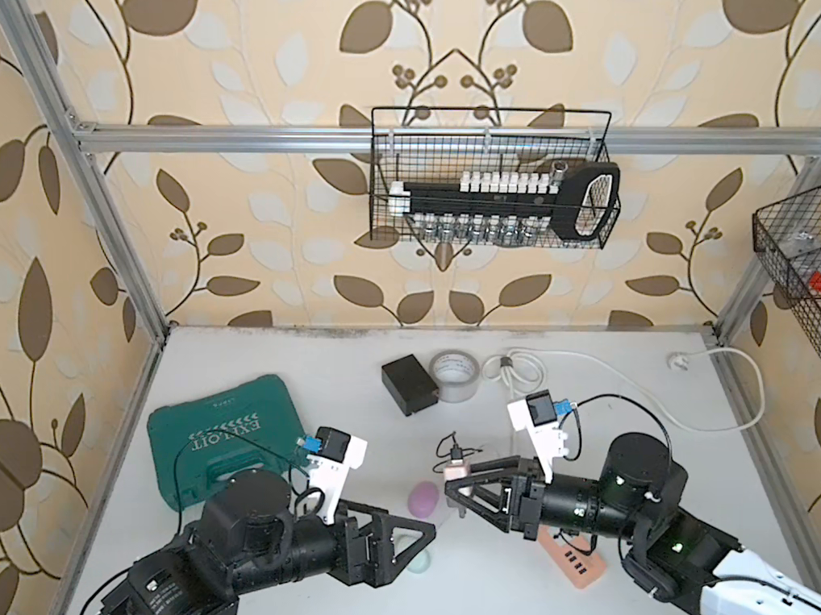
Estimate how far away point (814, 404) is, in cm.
100.5
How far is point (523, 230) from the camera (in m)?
0.896
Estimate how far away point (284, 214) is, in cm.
105.3
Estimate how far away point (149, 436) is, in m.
1.004
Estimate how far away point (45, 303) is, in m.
0.921
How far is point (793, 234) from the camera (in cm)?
87.9
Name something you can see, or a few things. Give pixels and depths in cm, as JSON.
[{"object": "black white tool set", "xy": [582, 201], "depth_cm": 84.9}]
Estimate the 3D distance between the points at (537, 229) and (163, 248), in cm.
69.3
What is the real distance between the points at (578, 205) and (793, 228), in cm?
32.3
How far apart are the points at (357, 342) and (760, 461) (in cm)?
77.3
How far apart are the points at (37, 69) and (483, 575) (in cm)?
98.2
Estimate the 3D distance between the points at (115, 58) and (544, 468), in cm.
83.6
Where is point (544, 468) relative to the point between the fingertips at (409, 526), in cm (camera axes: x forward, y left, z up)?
-3.7, -13.9, 6.8
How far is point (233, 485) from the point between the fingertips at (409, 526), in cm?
22.2
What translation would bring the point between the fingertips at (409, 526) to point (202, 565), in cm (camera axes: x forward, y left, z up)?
-13.2, 17.9, -0.3
